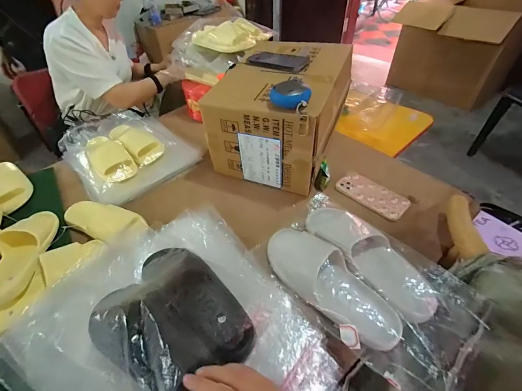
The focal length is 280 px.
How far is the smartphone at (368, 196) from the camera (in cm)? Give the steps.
Edges: (338, 180), (404, 213)
Physical size across the view ≈ 18.4 cm
Apparent size = √((404 − 338)² + (213 − 180)²) = 74 px
Depth = focal length × physical size ÷ apparent size = 280 × 18.4 ÷ 74 = 69.6 cm
